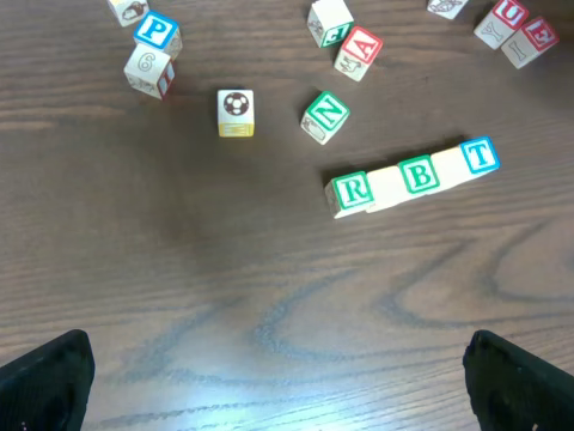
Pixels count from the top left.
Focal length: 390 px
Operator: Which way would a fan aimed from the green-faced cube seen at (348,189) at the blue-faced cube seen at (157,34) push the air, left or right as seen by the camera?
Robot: left
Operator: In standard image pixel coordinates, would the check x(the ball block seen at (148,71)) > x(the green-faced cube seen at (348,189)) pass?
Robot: no
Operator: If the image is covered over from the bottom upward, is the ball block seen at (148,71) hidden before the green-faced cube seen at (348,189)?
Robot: no
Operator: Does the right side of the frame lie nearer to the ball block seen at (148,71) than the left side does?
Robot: no
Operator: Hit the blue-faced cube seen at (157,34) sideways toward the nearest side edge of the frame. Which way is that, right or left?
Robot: left
